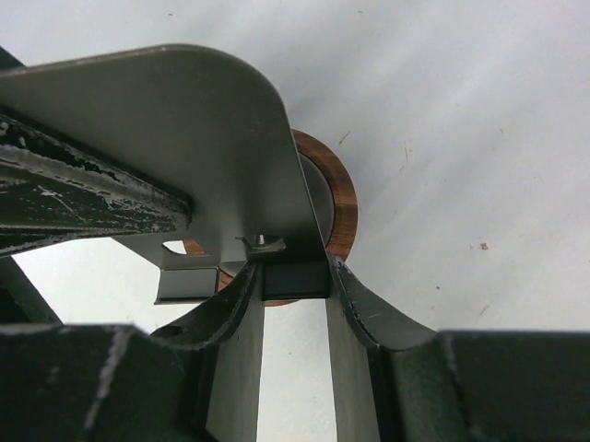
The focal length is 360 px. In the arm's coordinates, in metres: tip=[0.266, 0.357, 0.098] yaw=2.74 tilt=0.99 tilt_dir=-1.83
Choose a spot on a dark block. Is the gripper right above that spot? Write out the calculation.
Dark block: pixel (295, 279)
Spot straight below the gripper: (296, 264)
Offset right in the image: about 0.002 m
Offset up in the image: about -0.006 m
Image right, in the arm's axes = (cos(yaw), sin(yaw)) = (cos(2.74), sin(2.74)) = (-0.920, 0.391)
Image up, in the arm's axes = (-sin(yaw), cos(yaw)) = (-0.391, -0.920)
Move = offset right * image right + offset up * image up = 0.002 * (-0.920, 0.391) + (-0.006) * (-0.391, -0.920) = (0.001, 0.006) m
New position = tip + move = (0.266, 0.357) + (0.001, 0.006) = (0.267, 0.363) m
Length of the move = sqrt(0.001^2 + 0.006^2) = 0.006 m
Lined up (within 0.02 m)? 0.006 < 0.02, so yes
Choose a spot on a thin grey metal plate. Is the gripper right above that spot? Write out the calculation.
Thin grey metal plate: pixel (183, 120)
Spot straight below the gripper: (296, 264)
Offset right in the image: about -0.004 m
Offset up in the image: about 0.031 m
Image right, in the arm's axes = (cos(yaw), sin(yaw)) = (cos(2.74), sin(2.74)) = (-0.920, 0.391)
Image up, in the arm's axes = (-sin(yaw), cos(yaw)) = (-0.391, -0.920)
Move = offset right * image right + offset up * image up = -0.004 * (-0.920, 0.391) + 0.031 * (-0.391, -0.920) = (-0.008, -0.030) m
New position = tip + move = (0.266, 0.357) + (-0.008, -0.030) = (0.258, 0.327) m
Length of the move = sqrt((-0.008)^2 + (-0.030)^2) = 0.031 m
Lined up (within 0.02 m)? 0.031 >= 0.02, so no
